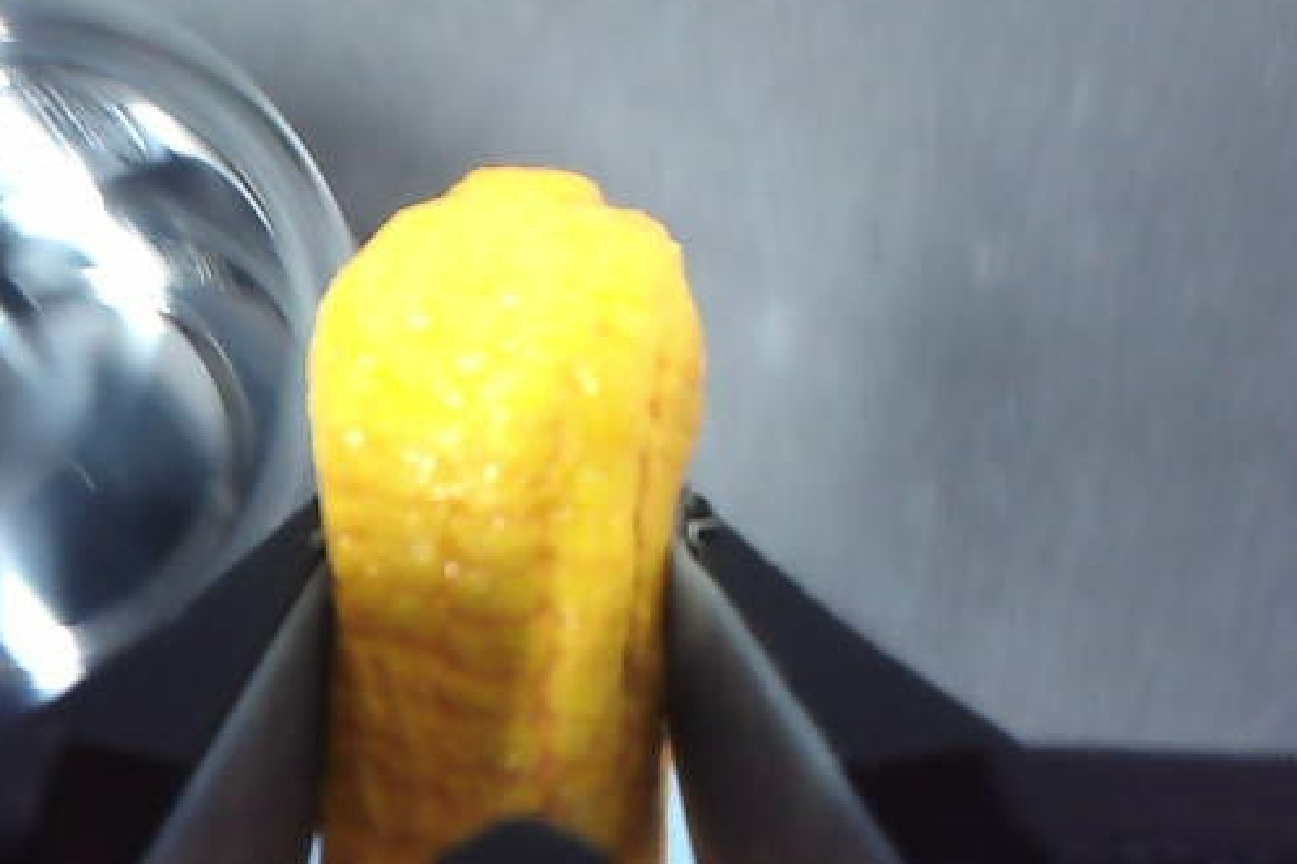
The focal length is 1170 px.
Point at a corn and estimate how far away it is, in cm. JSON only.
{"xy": [510, 345], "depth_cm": 9.8}
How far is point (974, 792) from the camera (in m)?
0.064
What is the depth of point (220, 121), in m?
0.334
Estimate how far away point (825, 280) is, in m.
0.446
